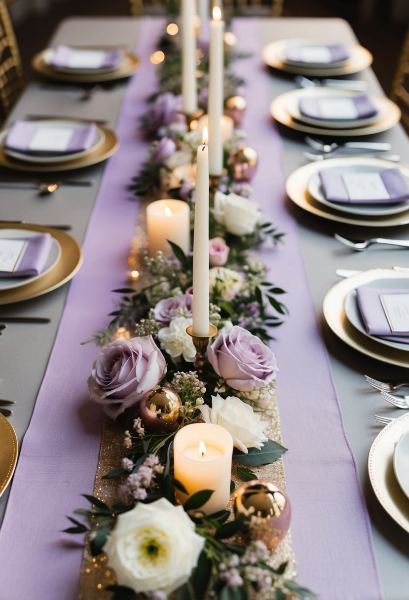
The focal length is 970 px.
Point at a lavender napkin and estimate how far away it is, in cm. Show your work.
Pixel: (49, 137)
Opposite edges: (6, 138), (94, 137)
Apparent size = sqrt((94 - 6)**2 + (138 - 137)**2) = 88 px
True size ~ 18.7 cm
Depth = focal length * true size / apparent size = 970 * 18.7 / 88 = 206.1 cm
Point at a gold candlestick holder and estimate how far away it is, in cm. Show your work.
Pixel: (201, 347)
Opposite edges: (199, 376), (210, 323)
Apparent size = sqrt((210 - 199)**2 + (376 - 323)**2) = 54 px
True size ~ 7.7 cm
Depth = focal length * true size / apparent size = 970 * 7.7 / 54 = 138.3 cm
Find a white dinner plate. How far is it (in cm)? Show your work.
Pixel: (331, 122)
Opposite edges: (287, 103), (384, 114)
Apparent size = sqrt((384 - 287)**2 + (114 - 103)**2) = 98 px
True size ~ 22.6 cm
Depth = focal length * true size / apparent size = 970 * 22.6 / 98 = 223.7 cm
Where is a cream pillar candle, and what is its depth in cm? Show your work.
Pixel: (202, 243)
Opposite edges: (200, 335), (205, 130)
Apparent size = sqrt((205 - 200)**2 + (335 - 130)**2) = 205 px
True size ~ 27.7 cm
Depth = focal length * true size / apparent size = 970 * 27.7 / 205 = 131.1 cm
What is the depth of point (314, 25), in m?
2.838
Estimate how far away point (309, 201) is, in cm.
188.0
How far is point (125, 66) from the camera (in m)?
2.491
